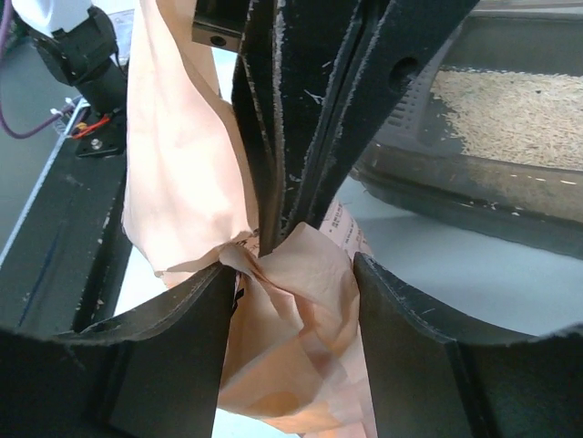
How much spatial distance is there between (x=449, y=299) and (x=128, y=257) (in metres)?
0.33

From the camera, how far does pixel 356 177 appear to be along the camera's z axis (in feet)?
1.02

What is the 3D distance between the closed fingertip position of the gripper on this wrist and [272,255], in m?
0.03

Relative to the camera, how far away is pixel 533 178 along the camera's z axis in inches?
9.62

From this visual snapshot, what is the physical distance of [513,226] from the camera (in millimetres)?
275

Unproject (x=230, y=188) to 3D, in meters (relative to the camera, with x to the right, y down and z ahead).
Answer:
(-0.021, -0.011, 0.117)

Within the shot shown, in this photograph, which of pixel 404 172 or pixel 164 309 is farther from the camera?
pixel 404 172

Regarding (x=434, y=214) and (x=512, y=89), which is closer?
(x=434, y=214)

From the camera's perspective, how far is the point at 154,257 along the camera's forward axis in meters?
0.14

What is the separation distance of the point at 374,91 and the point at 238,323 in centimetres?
9.3

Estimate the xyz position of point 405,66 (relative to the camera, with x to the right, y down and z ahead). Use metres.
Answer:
(0.030, -0.042, 0.096)

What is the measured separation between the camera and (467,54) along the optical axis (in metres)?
0.41

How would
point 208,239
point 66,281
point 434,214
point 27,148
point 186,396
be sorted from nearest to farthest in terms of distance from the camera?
point 186,396, point 208,239, point 434,214, point 66,281, point 27,148

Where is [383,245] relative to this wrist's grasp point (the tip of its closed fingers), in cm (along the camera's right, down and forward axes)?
(8.3, 0.6, 18.5)

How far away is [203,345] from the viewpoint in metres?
0.10

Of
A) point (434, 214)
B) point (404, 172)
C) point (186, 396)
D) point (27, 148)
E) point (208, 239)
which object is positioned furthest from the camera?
point (27, 148)

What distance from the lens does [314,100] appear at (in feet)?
0.32

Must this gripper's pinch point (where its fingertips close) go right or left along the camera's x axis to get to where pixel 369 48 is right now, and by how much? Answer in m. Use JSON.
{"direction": "right", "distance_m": 0.020}

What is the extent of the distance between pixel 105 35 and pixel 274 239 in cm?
45.3

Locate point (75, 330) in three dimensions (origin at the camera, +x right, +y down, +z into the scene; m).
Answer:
(-0.219, 0.109, 0.350)

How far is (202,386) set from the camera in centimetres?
9.9

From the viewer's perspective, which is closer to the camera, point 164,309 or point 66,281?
point 164,309

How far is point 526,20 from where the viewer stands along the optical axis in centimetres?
36.4

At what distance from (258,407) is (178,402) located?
0.07 metres

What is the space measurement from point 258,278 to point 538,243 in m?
0.27

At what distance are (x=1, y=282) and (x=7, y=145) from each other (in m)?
0.26

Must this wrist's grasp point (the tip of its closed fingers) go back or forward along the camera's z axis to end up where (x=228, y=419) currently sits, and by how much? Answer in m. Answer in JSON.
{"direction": "forward", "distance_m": 0.130}
